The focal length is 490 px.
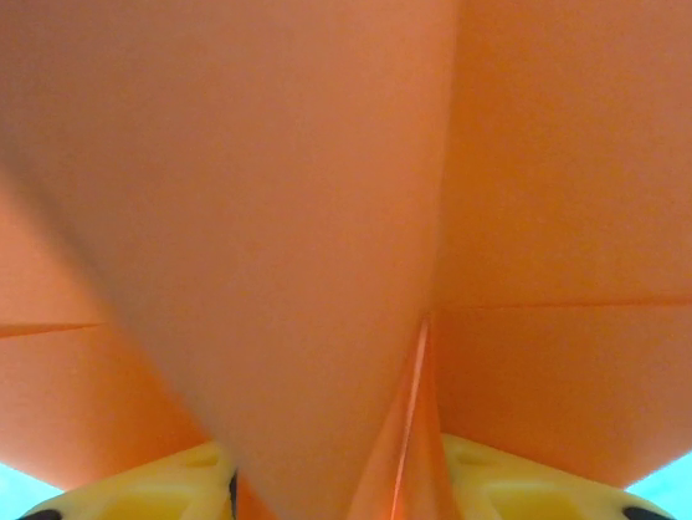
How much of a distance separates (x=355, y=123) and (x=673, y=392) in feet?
0.222

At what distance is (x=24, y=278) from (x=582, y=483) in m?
0.087

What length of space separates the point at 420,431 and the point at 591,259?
40 millimetres

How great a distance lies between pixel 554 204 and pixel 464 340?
26 mm

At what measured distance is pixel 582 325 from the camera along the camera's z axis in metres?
0.080

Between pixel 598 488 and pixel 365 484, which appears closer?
pixel 598 488

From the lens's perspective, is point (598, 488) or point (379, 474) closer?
point (598, 488)

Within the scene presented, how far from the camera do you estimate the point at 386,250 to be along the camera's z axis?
0.077 metres

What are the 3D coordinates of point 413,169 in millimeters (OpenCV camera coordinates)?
(10, -13, 74)

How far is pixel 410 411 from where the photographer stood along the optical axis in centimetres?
8.8

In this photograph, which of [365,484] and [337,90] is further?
[365,484]

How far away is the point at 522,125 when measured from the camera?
2.79 inches

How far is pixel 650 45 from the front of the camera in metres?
0.066

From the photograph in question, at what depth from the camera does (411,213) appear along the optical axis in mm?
76

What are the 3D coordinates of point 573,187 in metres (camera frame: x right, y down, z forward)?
(0.034, -0.011, 0.073)

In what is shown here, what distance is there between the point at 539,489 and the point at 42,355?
79 mm

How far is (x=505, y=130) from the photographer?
7.1 cm

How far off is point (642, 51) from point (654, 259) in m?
0.030

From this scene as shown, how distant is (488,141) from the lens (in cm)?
7.2

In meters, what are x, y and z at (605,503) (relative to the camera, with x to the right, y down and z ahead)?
(0.034, 0.032, 0.064)

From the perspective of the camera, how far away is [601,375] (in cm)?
8.2
